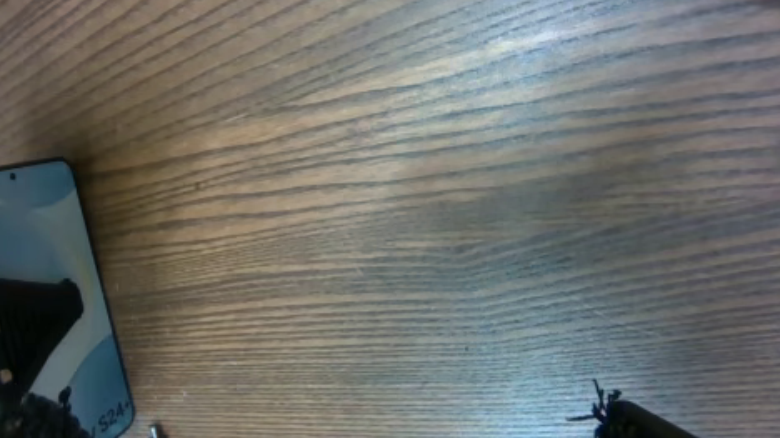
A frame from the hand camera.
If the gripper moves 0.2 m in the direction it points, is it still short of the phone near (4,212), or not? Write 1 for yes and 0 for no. 0
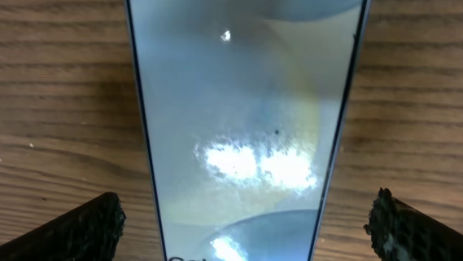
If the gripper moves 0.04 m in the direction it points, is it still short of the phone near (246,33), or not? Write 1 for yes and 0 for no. 0
